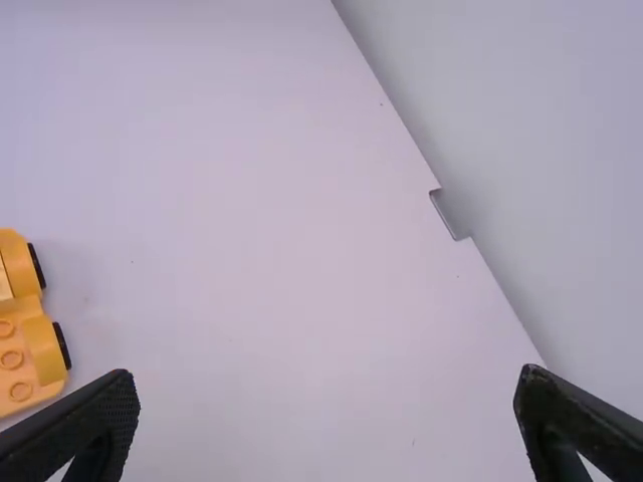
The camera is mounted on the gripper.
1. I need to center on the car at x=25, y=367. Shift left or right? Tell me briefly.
Left, no doubt.
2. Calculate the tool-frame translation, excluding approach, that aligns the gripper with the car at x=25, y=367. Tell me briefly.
It's 5.8 inches to the left and 2.5 inches down.
